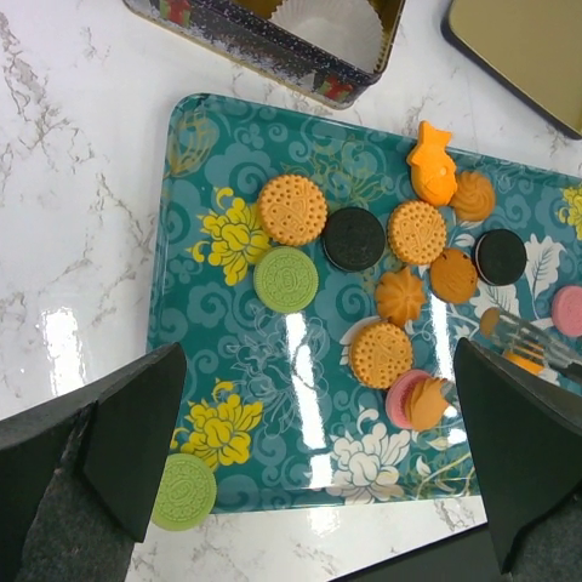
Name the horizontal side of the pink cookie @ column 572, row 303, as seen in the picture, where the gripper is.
Left
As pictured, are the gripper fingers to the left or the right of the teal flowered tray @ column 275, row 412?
Right
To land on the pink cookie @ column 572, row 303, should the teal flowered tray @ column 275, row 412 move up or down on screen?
Up
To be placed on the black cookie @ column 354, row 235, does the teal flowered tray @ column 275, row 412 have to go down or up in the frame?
Up
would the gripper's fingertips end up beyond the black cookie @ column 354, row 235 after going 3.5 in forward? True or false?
False
